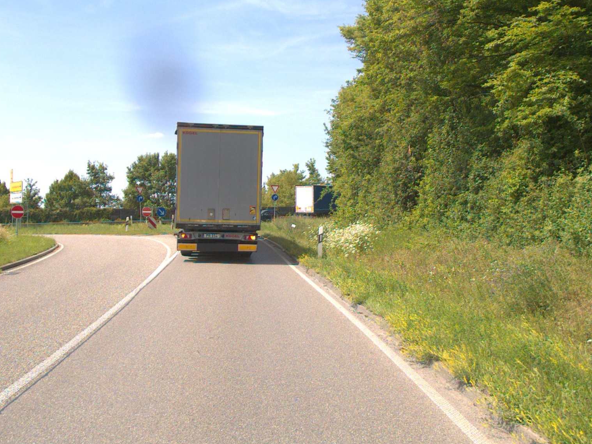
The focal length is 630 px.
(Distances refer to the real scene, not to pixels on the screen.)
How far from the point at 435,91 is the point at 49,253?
45.1 ft

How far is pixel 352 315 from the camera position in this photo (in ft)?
31.7

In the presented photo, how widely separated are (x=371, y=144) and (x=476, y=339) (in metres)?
23.2

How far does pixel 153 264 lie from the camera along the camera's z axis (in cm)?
1777

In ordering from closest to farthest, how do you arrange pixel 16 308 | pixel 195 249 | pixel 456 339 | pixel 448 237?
pixel 456 339
pixel 16 308
pixel 448 237
pixel 195 249

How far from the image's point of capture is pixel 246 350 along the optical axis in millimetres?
7017

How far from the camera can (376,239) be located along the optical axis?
2223 cm

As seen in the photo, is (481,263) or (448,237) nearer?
(481,263)

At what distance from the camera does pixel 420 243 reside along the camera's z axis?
58.0 ft

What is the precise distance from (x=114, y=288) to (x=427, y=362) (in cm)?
789

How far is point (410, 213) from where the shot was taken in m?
21.7

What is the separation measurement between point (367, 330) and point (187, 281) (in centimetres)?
644

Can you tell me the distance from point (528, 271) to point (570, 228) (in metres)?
0.96

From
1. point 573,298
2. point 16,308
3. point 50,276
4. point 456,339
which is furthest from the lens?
point 50,276

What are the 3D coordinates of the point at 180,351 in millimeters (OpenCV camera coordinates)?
(-1285, 1366, 6955)

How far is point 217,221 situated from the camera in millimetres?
18305

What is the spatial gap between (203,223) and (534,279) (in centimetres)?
1098

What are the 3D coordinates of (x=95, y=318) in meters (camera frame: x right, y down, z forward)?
(-2.89, 1.32, 8.98)

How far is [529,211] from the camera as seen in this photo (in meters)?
12.4

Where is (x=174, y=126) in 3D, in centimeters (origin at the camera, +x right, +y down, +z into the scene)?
(-348, -262, 1796)

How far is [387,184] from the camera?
25275 mm

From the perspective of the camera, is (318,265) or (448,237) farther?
(448,237)

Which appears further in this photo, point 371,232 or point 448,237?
point 371,232
